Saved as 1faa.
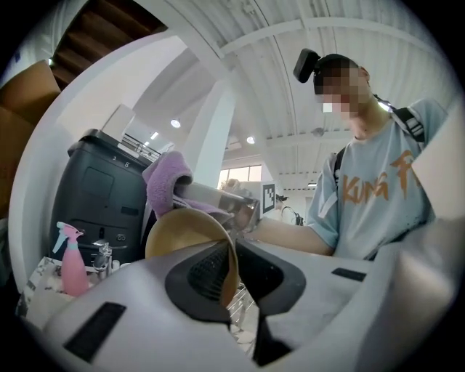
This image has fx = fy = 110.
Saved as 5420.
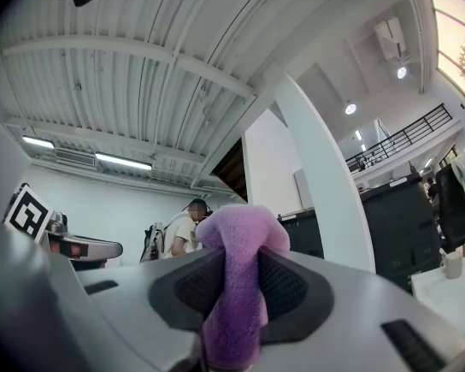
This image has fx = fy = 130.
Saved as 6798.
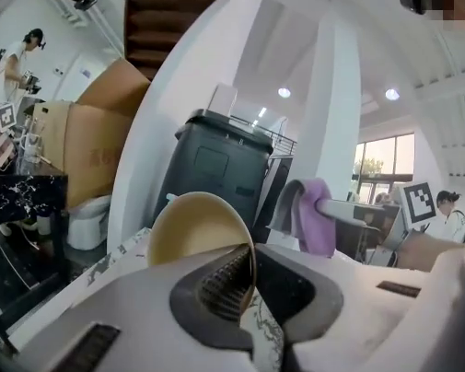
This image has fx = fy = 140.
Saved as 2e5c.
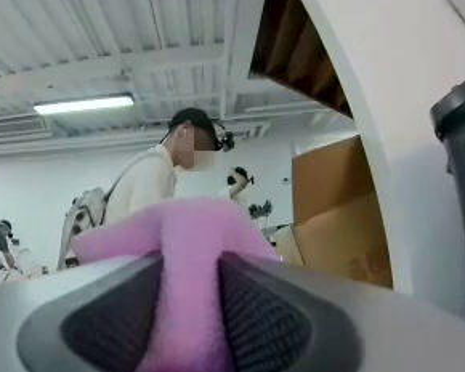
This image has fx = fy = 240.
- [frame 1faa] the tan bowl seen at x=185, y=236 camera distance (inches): 4.7
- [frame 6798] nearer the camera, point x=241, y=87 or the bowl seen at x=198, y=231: bowl seen at x=198, y=231
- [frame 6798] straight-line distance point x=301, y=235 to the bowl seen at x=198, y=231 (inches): 5.9
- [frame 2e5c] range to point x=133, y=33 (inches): 68.8
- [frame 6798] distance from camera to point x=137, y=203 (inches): 28.2
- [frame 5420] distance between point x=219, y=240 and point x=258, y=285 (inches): 2.0
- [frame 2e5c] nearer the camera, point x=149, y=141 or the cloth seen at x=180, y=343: cloth seen at x=180, y=343
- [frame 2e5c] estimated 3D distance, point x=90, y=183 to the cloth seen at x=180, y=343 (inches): 144.0
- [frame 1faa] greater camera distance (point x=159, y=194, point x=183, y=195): point x=183, y=195
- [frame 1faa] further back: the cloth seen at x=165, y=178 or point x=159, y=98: point x=159, y=98
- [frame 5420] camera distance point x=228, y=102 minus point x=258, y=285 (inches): 59.8
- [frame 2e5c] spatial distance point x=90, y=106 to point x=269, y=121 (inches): 90.2
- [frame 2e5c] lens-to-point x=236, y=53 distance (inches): 76.7
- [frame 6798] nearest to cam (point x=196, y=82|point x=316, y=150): point x=316, y=150
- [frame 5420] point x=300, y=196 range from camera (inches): 76.2
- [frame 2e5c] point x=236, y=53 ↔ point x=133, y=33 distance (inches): 37.9
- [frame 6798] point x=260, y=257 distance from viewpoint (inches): 3.7
